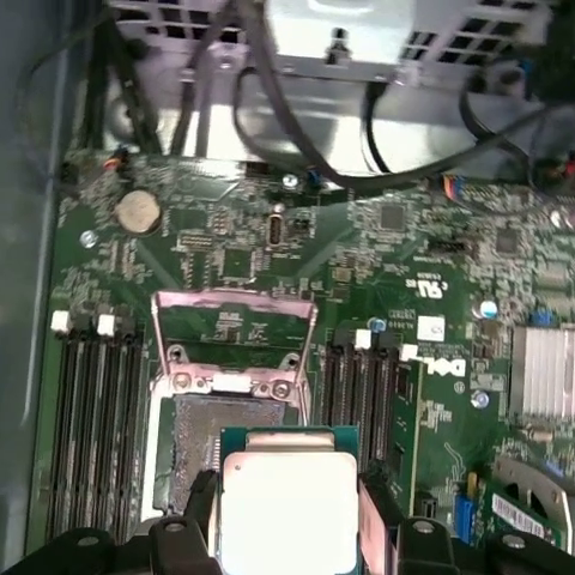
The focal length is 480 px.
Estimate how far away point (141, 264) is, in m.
0.23
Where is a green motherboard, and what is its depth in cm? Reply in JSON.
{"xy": [240, 240], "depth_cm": 23.3}
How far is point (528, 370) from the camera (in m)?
0.22
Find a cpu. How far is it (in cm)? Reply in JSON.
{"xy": [288, 509], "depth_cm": 14.5}
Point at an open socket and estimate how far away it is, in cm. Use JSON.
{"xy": [207, 436], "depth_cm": 22.3}
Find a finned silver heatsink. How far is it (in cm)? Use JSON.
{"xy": [563, 373], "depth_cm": 22.2}
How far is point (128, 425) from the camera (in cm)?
22.4
